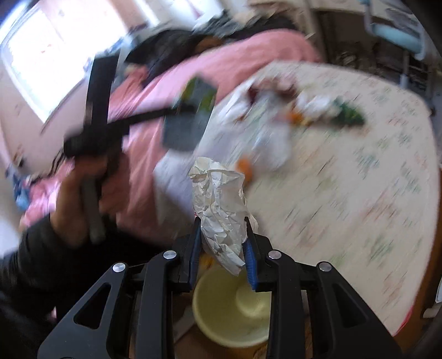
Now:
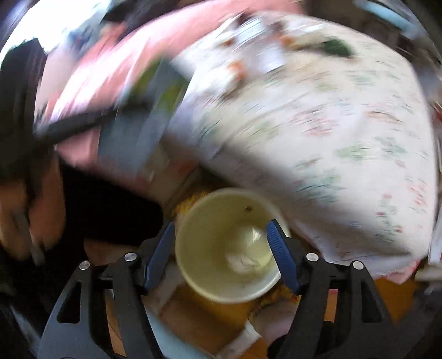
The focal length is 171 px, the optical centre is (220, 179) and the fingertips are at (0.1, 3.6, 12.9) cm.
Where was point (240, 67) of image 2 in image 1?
[248, 165]
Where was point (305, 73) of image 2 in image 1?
[310, 166]
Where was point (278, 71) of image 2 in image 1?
[283, 166]
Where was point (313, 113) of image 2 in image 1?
[308, 221]
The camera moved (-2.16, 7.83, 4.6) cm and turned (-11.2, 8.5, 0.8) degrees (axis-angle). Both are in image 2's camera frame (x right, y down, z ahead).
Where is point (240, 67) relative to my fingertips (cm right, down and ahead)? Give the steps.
Same point in image 1: (248, 165)
Lens distortion: too large to triangulate
Depth by eye ≈ 20.5 cm
Right of the camera ≈ 3.0 cm
Down from the camera ≈ -16.1 cm
Offset = (right, down, depth) − fingertips = (3.0, -16.1, 20.5) − (0.1, 3.6, 12.9) = (2.9, -19.7, 7.6) cm
If I closed now, would that point be between the fingertips? no
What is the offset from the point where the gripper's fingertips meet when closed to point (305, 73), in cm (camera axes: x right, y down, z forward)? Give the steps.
Same point in image 1: (310, 166)
Lens distortion: too large to triangulate
Depth by eye ≈ 17.3 cm
Right of the camera ≈ 11.3 cm
Down from the camera ≈ -14.1 cm
Offset = (right, down, depth) − fingertips = (11.3, -14.1, 17.3) − (0.1, 3.6, 12.9) = (11.2, -17.7, 4.4) cm
If I closed now, would that point be between the fingertips? no
